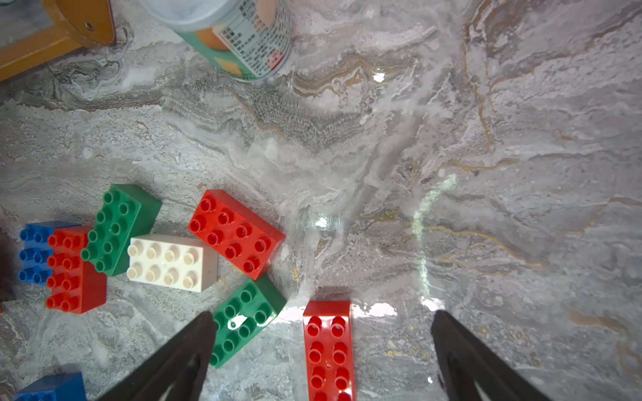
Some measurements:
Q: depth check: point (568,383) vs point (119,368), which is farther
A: point (119,368)
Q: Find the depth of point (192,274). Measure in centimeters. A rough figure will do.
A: 17
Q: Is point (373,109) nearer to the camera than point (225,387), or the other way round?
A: point (373,109)
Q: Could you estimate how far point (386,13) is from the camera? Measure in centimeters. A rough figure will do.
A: 16
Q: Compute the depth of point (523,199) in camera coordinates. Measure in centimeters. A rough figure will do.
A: 14
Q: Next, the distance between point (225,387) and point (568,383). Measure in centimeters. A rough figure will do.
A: 24
